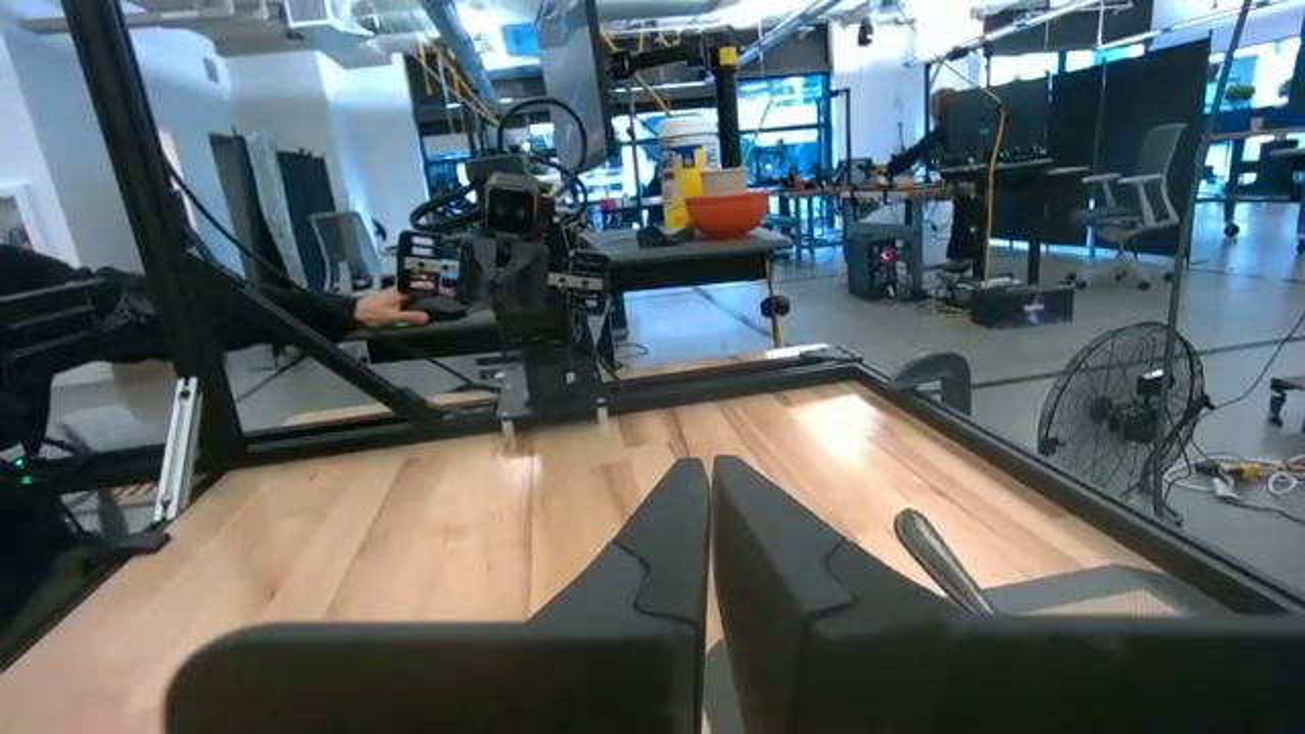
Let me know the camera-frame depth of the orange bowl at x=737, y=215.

about 43.2 inches

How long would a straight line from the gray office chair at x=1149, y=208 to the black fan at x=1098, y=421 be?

about 126.2 inches

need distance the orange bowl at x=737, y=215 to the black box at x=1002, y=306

about 137.3 inches

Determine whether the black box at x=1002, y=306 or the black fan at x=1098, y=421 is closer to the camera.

the black fan

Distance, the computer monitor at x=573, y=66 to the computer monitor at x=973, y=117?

about 157.4 inches

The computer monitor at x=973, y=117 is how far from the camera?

about 167.4 inches

